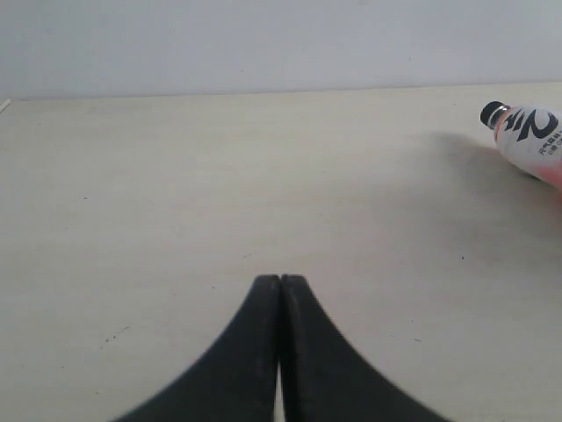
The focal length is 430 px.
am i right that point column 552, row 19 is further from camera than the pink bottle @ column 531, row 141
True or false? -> True
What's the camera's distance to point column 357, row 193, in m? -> 0.448 metres
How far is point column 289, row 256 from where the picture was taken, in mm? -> 374 millimetres
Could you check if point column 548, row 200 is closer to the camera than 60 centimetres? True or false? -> True
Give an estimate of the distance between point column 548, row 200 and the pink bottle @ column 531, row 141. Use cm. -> 6.1 centimetres
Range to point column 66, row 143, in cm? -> 54.5 centimetres
